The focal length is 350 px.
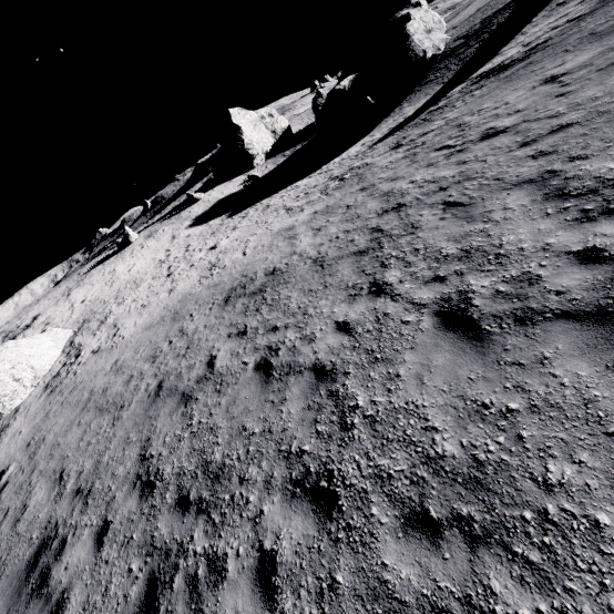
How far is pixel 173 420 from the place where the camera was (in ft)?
27.2

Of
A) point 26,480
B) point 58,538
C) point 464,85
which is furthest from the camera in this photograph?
point 464,85

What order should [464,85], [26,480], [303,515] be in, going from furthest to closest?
[464,85] → [26,480] → [303,515]

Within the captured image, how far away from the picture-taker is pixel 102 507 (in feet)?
24.0

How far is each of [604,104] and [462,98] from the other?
12668 mm

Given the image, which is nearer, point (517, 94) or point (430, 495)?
point (430, 495)

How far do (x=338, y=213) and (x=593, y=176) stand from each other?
8687mm

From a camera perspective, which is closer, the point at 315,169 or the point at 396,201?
the point at 396,201

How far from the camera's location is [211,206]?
37989 mm

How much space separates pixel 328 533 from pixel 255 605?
3.61 feet

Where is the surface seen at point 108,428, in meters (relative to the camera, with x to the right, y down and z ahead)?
(-5.48, 3.30, 9.96)

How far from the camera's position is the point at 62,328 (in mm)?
22396

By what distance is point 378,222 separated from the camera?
10377mm

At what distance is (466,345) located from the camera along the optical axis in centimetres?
500

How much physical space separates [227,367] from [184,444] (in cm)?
200

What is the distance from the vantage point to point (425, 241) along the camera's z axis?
25.9 feet

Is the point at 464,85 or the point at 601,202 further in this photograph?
the point at 464,85

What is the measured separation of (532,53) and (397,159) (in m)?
7.92

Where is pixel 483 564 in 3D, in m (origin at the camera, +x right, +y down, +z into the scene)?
(1.54, 2.23, 3.19)

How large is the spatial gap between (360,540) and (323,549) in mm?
482

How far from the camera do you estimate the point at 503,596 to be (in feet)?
9.75

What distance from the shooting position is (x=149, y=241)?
113 feet

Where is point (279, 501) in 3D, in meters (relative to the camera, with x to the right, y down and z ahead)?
(-0.37, 2.63, 4.96)
